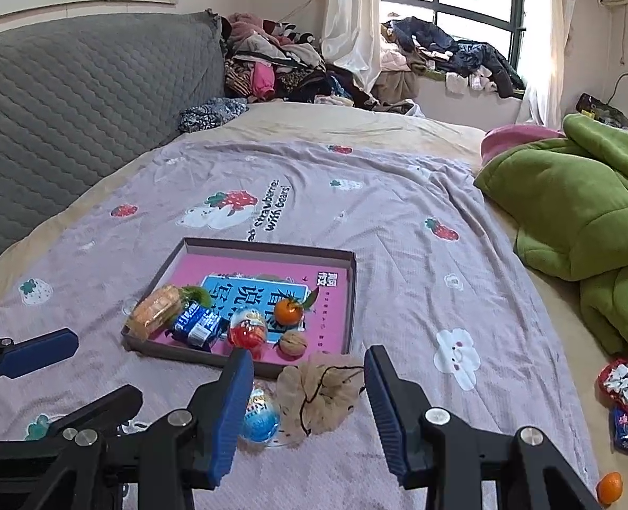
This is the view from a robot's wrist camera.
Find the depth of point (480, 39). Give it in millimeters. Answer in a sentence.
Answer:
Along the camera's viewing axis, point (480, 39) is 2436 mm out.
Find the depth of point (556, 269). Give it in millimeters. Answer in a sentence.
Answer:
Along the camera's viewing axis, point (556, 269) is 501 mm out.
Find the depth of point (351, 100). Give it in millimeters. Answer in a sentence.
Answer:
Along the camera's viewing axis, point (351, 100) is 1873 mm out.
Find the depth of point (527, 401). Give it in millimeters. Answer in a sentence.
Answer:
Along the camera's viewing axis, point (527, 401) is 315 mm out.
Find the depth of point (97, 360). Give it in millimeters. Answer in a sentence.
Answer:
Along the camera's viewing axis, point (97, 360) is 356 mm out.
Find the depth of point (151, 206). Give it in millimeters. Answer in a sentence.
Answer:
Along the camera's viewing axis, point (151, 206) is 680 mm out.
